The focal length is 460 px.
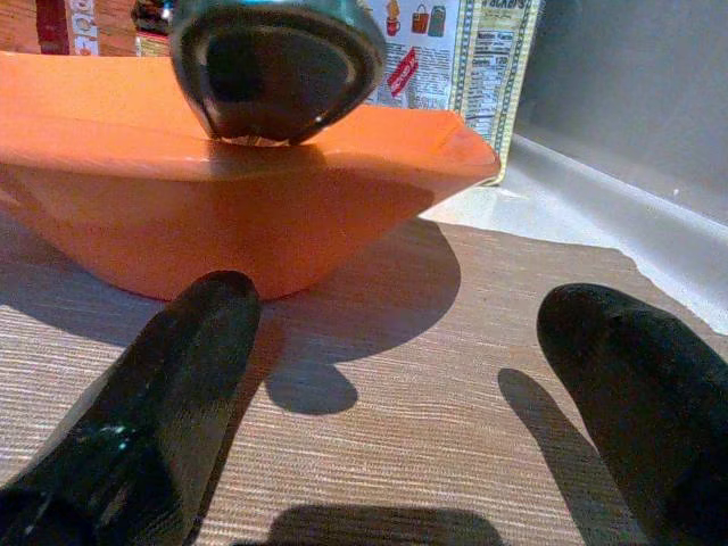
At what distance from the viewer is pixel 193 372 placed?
0.068 m

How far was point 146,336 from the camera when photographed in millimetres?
71

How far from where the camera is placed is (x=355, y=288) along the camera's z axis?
0.171 metres

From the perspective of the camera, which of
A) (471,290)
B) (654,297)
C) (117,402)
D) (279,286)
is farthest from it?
(654,297)

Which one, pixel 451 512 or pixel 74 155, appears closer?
pixel 74 155

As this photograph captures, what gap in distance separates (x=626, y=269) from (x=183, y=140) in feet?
0.797

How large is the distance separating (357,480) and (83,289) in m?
0.101

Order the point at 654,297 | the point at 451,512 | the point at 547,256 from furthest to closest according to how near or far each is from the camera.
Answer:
the point at 547,256 → the point at 654,297 → the point at 451,512

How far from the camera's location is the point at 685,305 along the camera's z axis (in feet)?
0.701

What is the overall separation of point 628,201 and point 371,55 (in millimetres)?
310

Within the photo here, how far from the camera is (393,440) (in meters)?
0.105

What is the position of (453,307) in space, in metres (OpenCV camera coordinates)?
(0.032, 0.015, 0.171)

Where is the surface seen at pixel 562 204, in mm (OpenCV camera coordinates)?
(157, -51, 368)

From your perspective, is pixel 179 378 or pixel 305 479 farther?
pixel 305 479

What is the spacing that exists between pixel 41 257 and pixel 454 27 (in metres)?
0.295

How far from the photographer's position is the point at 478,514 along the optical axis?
91 millimetres

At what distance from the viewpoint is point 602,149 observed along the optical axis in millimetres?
358

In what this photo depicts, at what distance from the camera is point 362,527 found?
0.085 metres

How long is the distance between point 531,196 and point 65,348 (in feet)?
1.192

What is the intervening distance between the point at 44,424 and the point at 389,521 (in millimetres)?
72

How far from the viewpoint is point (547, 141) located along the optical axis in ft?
1.480

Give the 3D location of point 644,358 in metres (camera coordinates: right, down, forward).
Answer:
(0.043, 0.014, 0.071)

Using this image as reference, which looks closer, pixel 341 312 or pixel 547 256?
pixel 341 312
